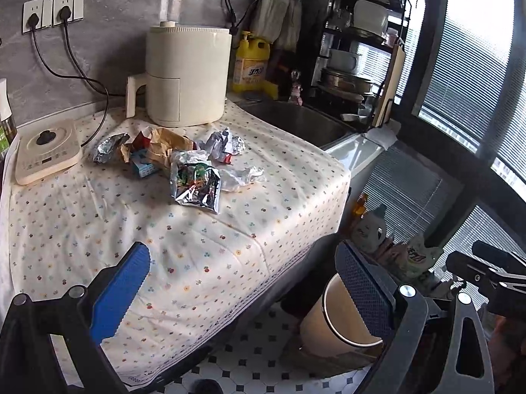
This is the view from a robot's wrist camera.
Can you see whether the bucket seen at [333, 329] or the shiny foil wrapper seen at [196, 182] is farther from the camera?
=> the bucket
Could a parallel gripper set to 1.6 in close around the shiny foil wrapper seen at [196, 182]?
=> no
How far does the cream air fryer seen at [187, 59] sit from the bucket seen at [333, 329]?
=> 70 cm
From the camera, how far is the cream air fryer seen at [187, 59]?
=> 47 cm
